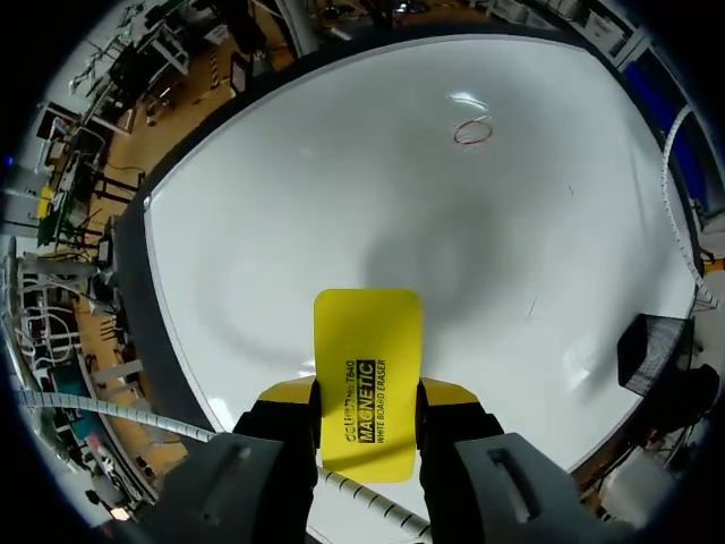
### Which is the more faraway one, the eraser at 365,353 or the spot at pixel 363,255?
spot at pixel 363,255

### Work out how far the eraser at 365,353 is from the spot at pixel 514,322. [centimetres] Digits only.
13.9

### nearer the camera? the spot at pixel 408,329 or the spot at pixel 514,322
spot at pixel 408,329

### What's the camera depth reading for the spot at pixel 492,319, in centimetres? Digits only.
16.6

